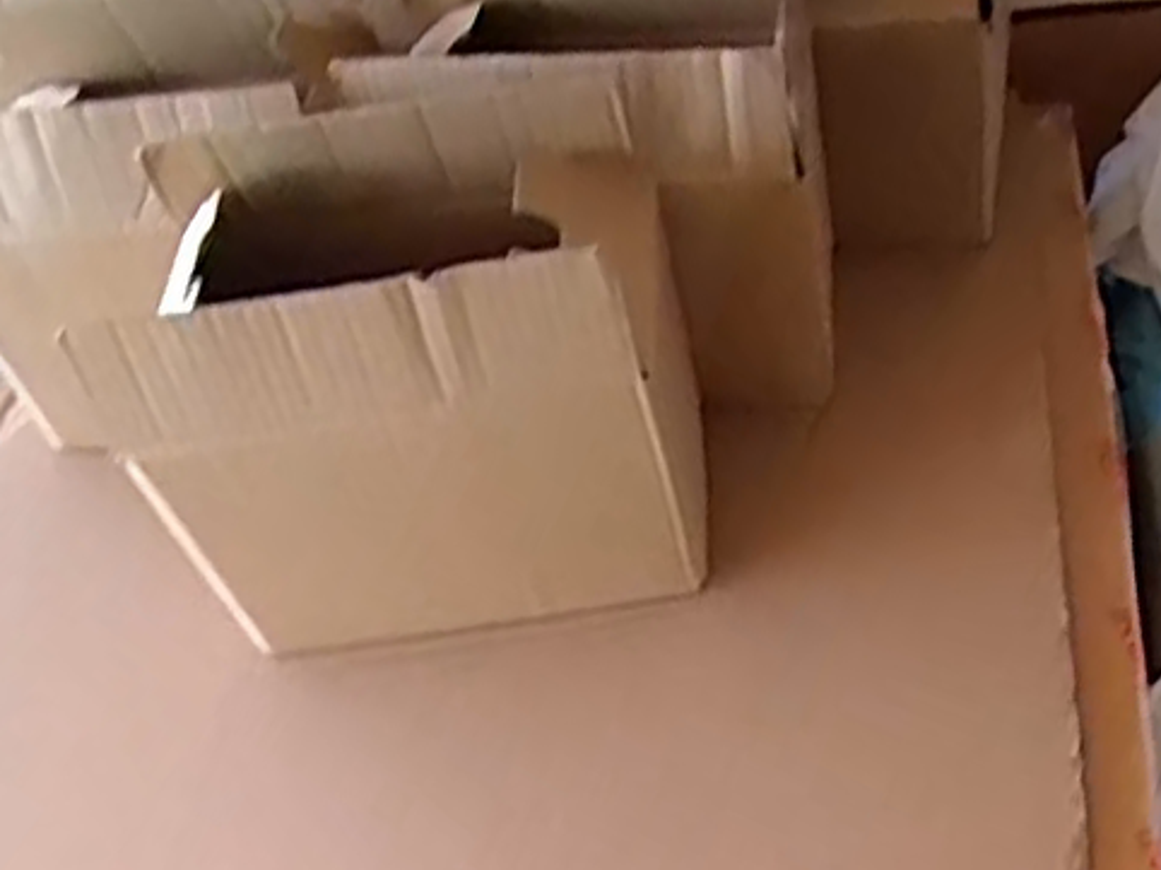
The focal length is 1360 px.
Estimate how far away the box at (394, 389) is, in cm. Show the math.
Opposite edges: (105, 442), (684, 320)
Actual size: about 27.7 cm
Size in pixels = sqrt((684 - 105)^2 + (442 - 320)^2) = 592 px
Depth = focal length * actual size / size in pixels = 1360 * 27.7 / 592 = 63.6 cm
